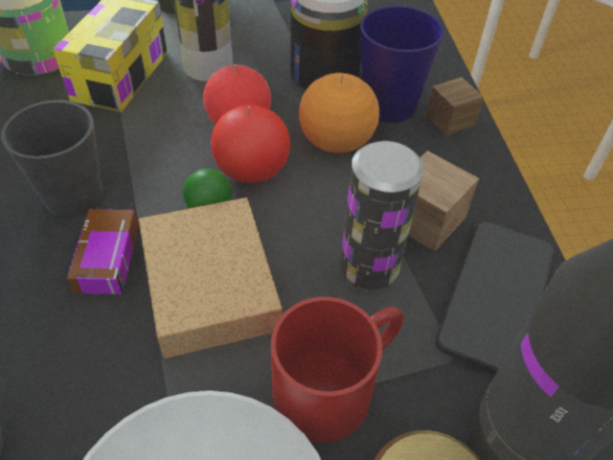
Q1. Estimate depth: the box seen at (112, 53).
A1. 63.7cm

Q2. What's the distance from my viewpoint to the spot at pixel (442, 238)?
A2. 56.0cm

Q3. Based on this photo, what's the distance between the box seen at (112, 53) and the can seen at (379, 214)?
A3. 36.2cm

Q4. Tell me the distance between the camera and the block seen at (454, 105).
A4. 64.6cm

